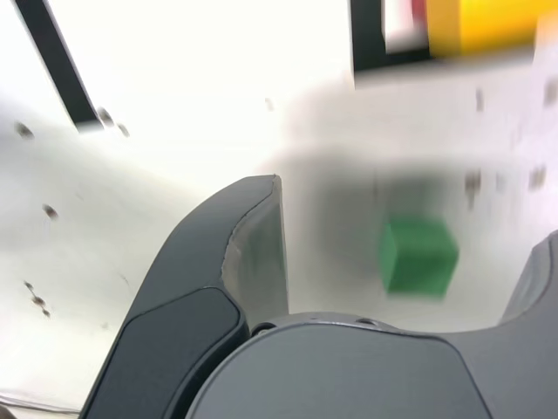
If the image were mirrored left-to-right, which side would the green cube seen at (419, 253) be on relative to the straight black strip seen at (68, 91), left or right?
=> left
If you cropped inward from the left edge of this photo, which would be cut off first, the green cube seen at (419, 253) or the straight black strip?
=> the straight black strip
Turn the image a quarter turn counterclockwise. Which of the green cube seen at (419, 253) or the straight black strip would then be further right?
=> the green cube
